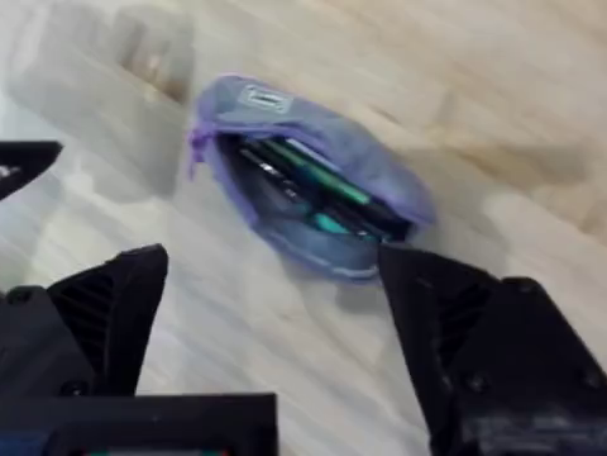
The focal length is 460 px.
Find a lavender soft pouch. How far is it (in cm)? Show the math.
Pixel: (251, 114)
Endpoints: (251, 228), (352, 121)
Size in the image = √((352 − 251)² + (228 − 121)²) = 147 px
Physical size ≈ 10.9 cm
Depth = focal length × physical size / size in the image = 460 × 10.9 / 147 = 34.1 cm
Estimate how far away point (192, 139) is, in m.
0.355
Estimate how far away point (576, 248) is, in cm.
38.6
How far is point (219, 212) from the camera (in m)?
0.453
